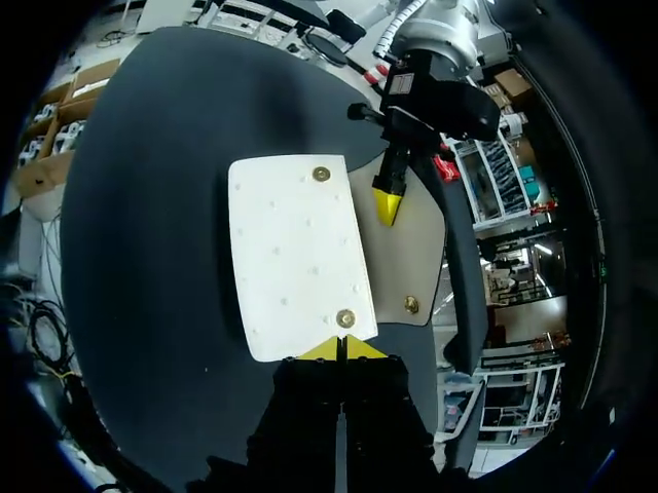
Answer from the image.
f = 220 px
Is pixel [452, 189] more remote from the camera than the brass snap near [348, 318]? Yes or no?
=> yes
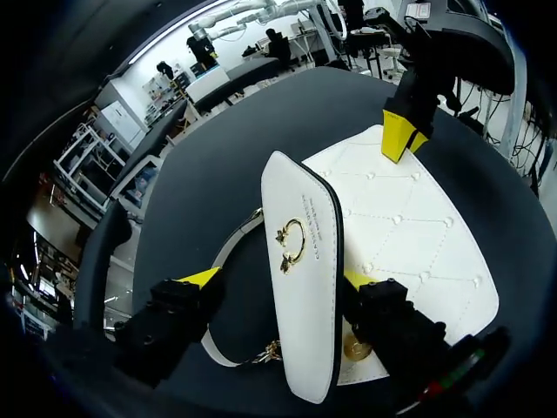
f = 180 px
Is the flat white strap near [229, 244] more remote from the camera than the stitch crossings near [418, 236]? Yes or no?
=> yes
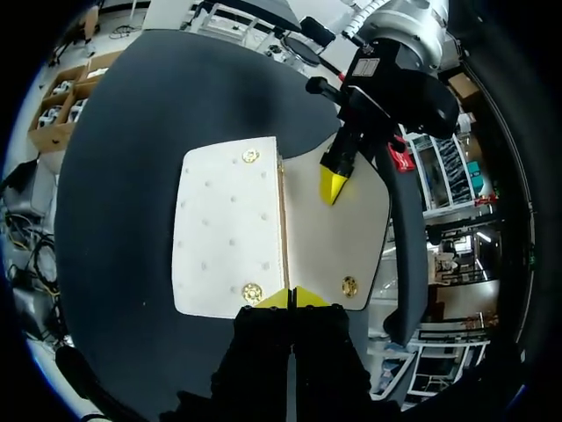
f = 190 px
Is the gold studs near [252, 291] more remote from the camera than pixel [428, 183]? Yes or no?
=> no
